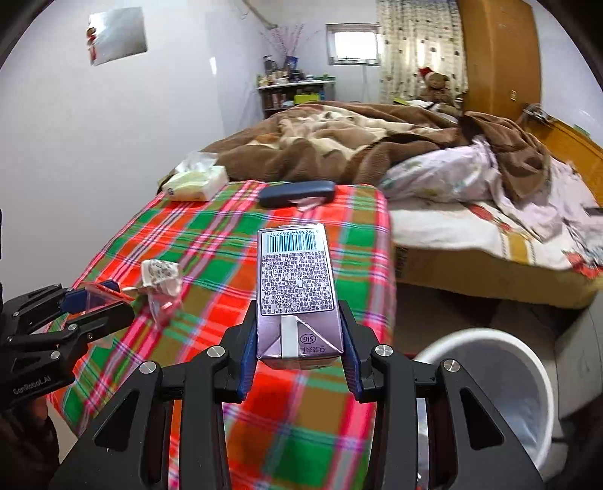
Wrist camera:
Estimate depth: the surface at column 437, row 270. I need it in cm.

52.2

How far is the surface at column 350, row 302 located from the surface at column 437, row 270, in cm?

40.3

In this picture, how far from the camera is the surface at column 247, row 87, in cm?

181.5

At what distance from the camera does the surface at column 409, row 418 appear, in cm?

4.5

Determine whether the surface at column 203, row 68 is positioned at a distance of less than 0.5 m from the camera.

no

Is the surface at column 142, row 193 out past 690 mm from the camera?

yes

